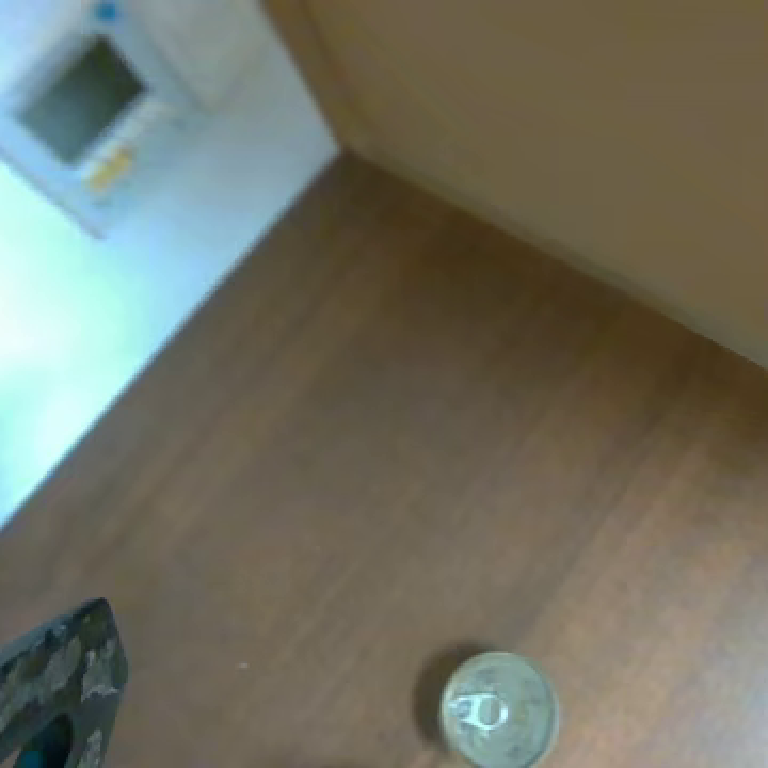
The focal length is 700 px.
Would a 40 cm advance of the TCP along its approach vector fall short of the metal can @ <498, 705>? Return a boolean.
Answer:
false
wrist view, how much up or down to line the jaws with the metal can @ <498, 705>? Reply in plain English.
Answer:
About 30.9 cm down.
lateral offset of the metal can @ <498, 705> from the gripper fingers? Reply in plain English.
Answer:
Best guess: 0.7 cm right.
